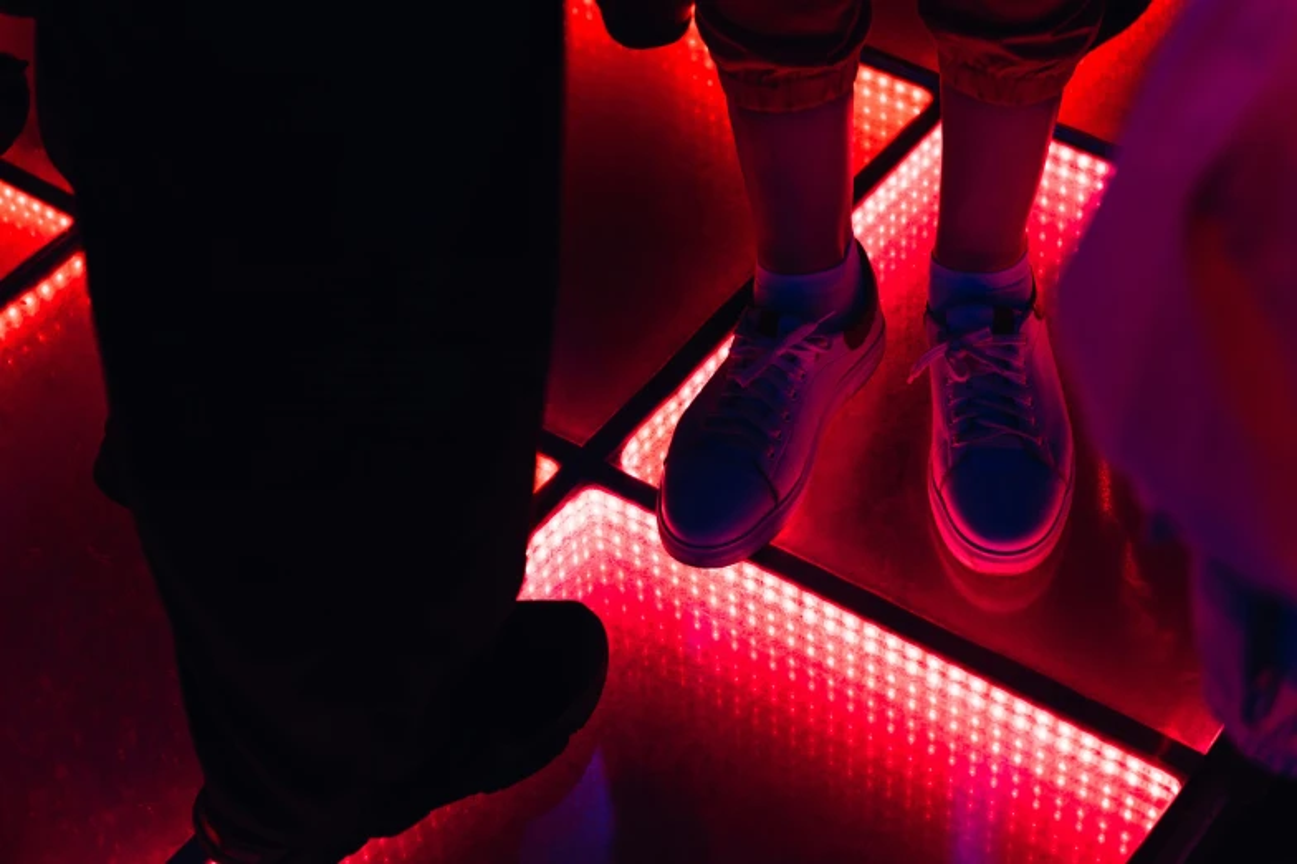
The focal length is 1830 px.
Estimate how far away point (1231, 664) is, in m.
0.928
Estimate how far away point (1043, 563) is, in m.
1.317
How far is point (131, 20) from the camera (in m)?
0.893
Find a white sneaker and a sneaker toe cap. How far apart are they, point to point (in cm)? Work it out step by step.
White sneaker: pixel (760, 429), depth ≈ 133.6 cm
Sneaker toe cap: pixel (1003, 500), depth ≈ 128.4 cm
Gap across the image ≈ 17.5 cm
Depth gap = 133.6 − 128.4 = 5.2 cm
Distance = √(gap across the image² + depth gap²) = √(17.5² + 5.2²) = 18.3 cm
